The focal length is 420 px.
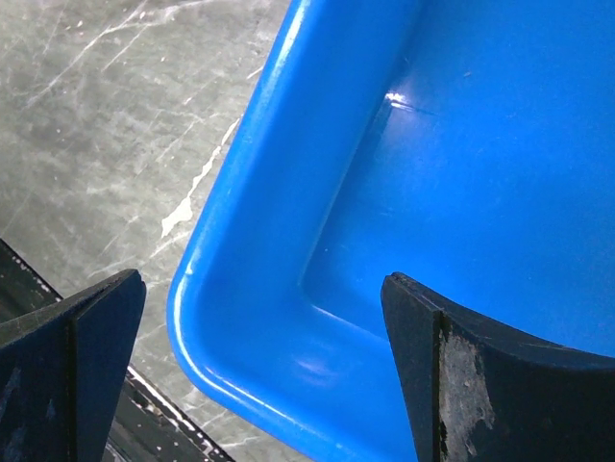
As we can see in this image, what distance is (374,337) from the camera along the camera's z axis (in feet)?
0.97

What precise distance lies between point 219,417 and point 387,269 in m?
0.17

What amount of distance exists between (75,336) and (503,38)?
317 mm

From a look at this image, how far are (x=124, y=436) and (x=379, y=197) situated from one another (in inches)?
11.09

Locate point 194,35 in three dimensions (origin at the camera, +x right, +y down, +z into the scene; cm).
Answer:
(-9.6, -16.7, 34.7)

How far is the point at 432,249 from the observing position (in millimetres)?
295

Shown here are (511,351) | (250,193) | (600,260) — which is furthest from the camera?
(600,260)

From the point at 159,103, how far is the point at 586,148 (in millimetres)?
319

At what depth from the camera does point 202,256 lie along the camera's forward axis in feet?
0.64

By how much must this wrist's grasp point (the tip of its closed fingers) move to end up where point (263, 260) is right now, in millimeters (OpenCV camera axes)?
(-9, -1, 95)

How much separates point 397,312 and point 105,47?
36.9 centimetres

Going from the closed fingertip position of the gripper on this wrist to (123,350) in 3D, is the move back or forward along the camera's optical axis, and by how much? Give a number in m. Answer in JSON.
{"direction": "back", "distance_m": 0.021}

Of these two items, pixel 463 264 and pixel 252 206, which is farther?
pixel 463 264

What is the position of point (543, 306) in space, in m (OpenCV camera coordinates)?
(0.152, 0.049, 0.279)

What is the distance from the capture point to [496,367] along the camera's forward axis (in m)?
0.07

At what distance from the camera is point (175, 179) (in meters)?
0.34

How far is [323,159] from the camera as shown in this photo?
265 mm

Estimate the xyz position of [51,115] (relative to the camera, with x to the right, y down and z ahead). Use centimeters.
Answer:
(-24.1, -10.8, 37.2)

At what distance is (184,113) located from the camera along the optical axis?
13.53 inches

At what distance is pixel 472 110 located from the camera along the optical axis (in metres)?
0.30

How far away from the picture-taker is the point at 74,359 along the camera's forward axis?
9.6cm

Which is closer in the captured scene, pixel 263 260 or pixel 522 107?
pixel 263 260

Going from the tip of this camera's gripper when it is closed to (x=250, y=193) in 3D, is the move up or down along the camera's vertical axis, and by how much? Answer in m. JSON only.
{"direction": "up", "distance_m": 0.036}

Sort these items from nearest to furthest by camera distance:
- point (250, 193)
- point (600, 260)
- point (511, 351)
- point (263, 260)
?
point (511, 351), point (250, 193), point (263, 260), point (600, 260)

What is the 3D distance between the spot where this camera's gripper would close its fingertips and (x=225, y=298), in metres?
0.07

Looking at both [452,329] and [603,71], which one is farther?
[603,71]
